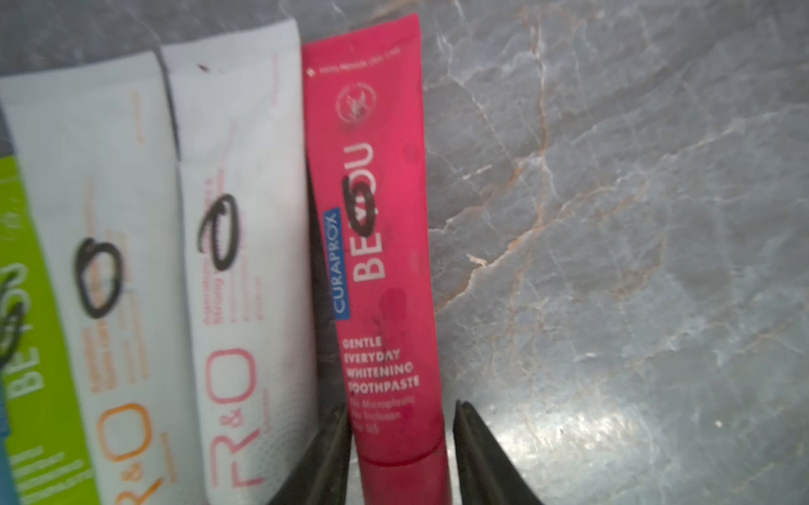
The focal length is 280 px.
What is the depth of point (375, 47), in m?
0.091
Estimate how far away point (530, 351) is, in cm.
10.7
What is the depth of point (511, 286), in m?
0.106
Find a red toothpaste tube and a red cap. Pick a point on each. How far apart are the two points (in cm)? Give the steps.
Red toothpaste tube: pixel (363, 107), depth ~ 8.6 cm
Red cap: pixel (417, 482), depth ~ 7.9 cm
Offset in the image plane ~ 10.3 cm
Depth offset = 8.6 - 7.9 = 0.7 cm
Distance = sqrt(offset in the image plane**2 + depth offset**2) = sqrt(10.3**2 + 0.7**2) = 10.3 cm
